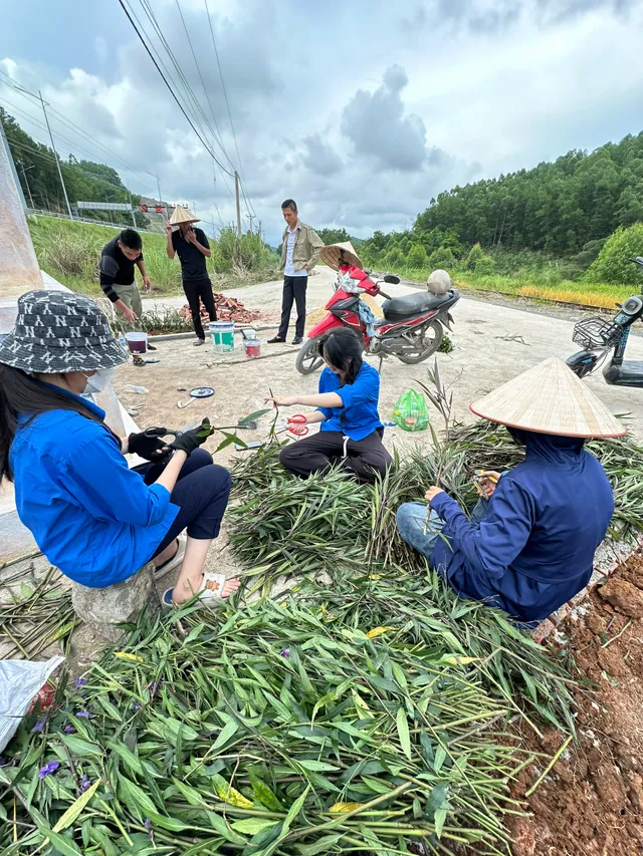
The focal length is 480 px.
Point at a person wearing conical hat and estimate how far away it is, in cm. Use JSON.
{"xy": [525, 500], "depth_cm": 115.4}
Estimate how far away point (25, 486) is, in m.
1.042
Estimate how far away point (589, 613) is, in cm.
153.5
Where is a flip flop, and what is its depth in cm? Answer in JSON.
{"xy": [204, 592], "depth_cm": 141.6}
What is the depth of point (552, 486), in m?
1.152
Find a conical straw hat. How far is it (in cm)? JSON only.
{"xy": [549, 404], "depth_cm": 121.0}
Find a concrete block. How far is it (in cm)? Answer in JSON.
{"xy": [117, 603], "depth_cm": 125.7}
